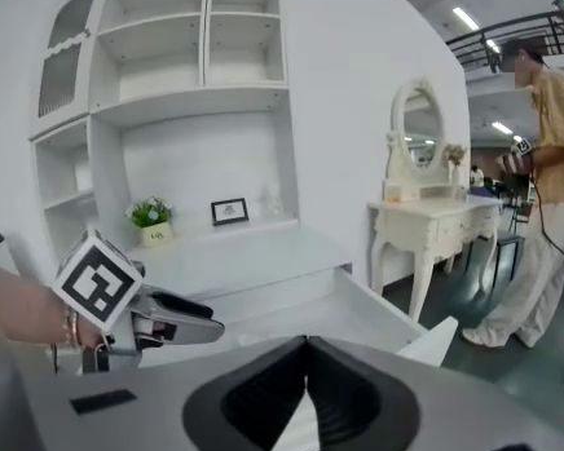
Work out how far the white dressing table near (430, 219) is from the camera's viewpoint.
722 millimetres.
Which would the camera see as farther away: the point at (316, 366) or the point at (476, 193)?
The point at (476, 193).
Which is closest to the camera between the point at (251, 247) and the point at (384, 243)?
The point at (251, 247).
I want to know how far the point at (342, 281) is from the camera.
447 millimetres.
